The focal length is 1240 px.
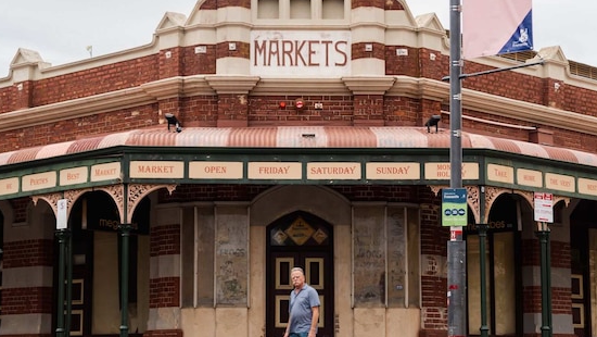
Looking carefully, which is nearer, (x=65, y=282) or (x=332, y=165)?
(x=332, y=165)

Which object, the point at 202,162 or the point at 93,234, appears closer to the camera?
the point at 202,162

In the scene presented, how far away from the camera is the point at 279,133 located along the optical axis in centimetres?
2004

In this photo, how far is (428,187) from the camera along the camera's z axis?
841 inches

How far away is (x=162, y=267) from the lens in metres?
21.4

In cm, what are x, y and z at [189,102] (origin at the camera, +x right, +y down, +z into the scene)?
(-190, -114, 2161)

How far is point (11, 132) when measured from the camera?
24.8m

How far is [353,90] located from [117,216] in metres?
5.15

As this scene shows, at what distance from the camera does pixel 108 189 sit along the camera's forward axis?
19.3m

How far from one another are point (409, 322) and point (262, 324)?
2505mm

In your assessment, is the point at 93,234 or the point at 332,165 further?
the point at 93,234

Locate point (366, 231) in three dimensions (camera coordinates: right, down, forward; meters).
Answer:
(1.16, 1.06, 21.17)

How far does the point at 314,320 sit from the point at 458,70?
409 cm

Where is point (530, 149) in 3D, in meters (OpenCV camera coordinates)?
(3.94, -0.32, 21.11)

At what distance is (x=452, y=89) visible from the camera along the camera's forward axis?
54.2 feet

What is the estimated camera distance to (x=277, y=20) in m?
21.7

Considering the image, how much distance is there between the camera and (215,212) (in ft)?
69.1

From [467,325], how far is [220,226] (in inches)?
208

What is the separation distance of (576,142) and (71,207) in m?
10.6

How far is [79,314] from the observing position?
77.5 ft

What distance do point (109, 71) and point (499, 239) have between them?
820 cm
